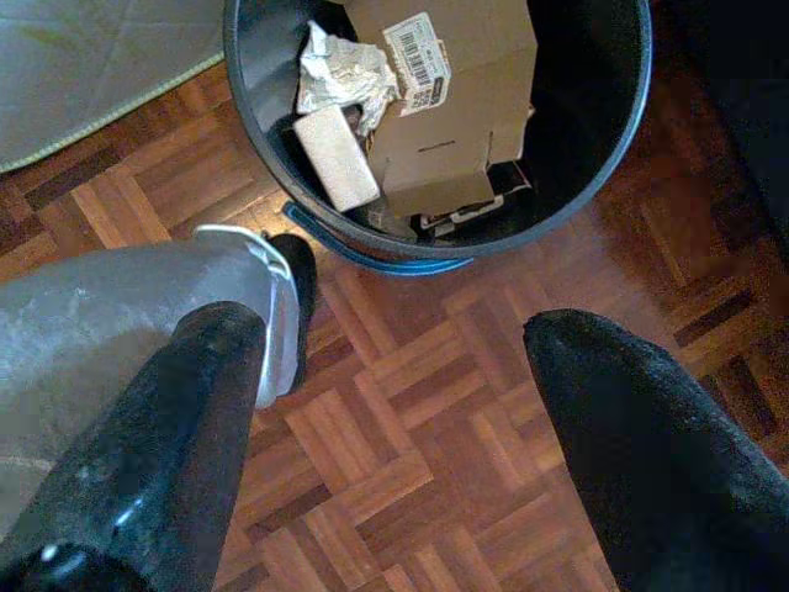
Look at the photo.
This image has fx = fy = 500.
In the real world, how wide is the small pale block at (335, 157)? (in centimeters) 4.1 cm or so.
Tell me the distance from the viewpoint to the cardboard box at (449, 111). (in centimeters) Roughly 44.0 cm.
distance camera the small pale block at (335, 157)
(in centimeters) Looks like 40.8 cm.
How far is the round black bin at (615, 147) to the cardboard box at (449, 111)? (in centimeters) Looks like 15.6 cm.
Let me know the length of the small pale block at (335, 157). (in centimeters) Somewhere around 8.0 cm.
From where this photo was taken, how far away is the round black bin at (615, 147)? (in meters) The depth is 0.338 m.
